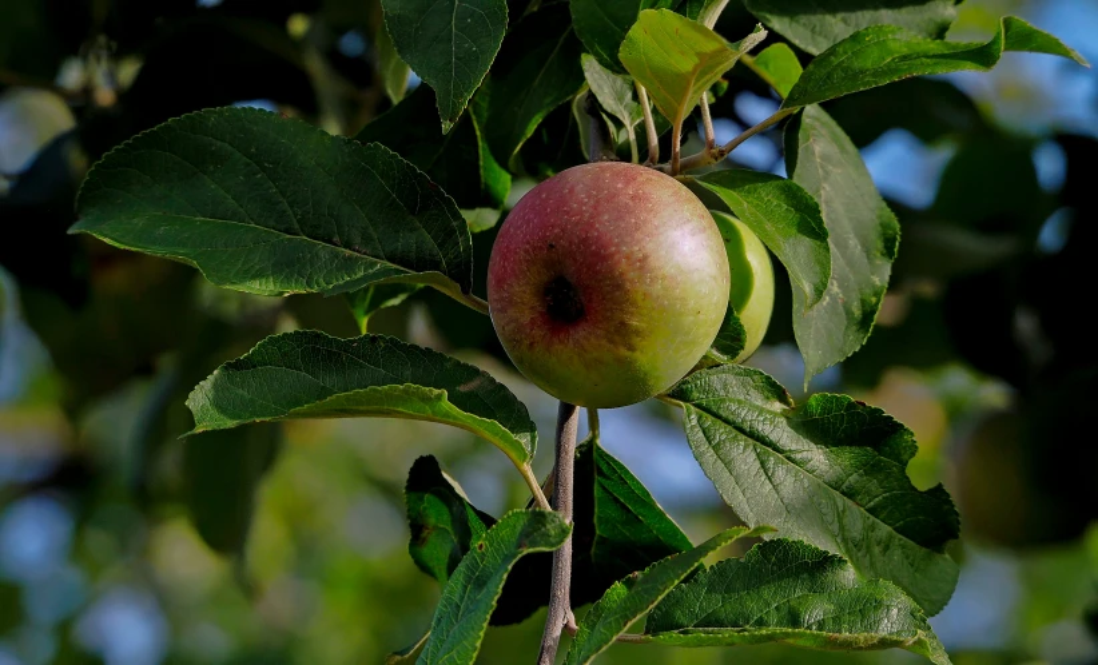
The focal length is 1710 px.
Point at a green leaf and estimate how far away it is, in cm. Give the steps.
Position in the image: (277, 208)
Opposite edges: (88, 176), (469, 241)
Size in the image = sqrt((469 - 88)^2 + (241 - 176)^2) = 387 px
Physical size ≈ 10.1 cm
Depth = focal length * physical size / size in the image = 1710 * 10.1 / 387 = 44.6 cm
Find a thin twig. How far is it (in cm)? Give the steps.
Position in the image: (727, 147)
Opposite edges: (665, 172), (796, 108)
Size in the image = sqrt((796 - 665)^2 + (172 - 108)^2) = 146 px
Physical size ≈ 3.8 cm
Depth = focal length * physical size / size in the image = 1710 * 3.8 / 146 = 44.5 cm
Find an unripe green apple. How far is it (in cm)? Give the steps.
Position in the image: (608, 285)
Opposite edges: (546, 391), (667, 175)
Size in the image = sqrt((667 - 546)^2 + (391 - 175)^2) = 248 px
Physical size ≈ 6.0 cm
Depth = focal length * physical size / size in the image = 1710 * 6.0 / 248 = 41.4 cm
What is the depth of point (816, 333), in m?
0.458
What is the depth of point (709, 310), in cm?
41.6
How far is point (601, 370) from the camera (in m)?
0.412
